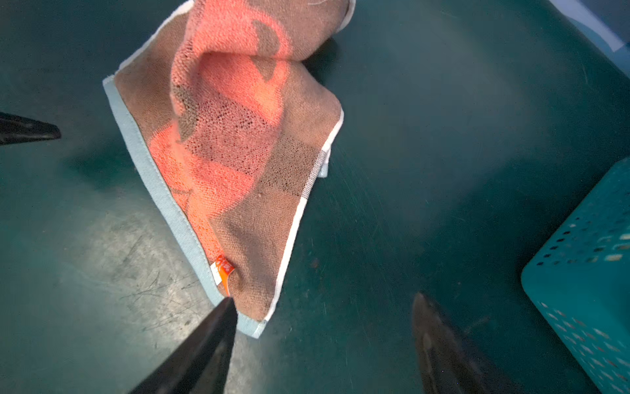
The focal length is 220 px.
In this image, the farther of the towel at <226, 117> and the red sewn tag from the gripper's fingertips is the towel.
As viewed by the camera, the gripper fingers sit, relative to the teal basket at <576, 275>, on the left.
The way the teal basket at <576, 275> must go, vertically in the frame, to land at the towel at <226, 117> is up.
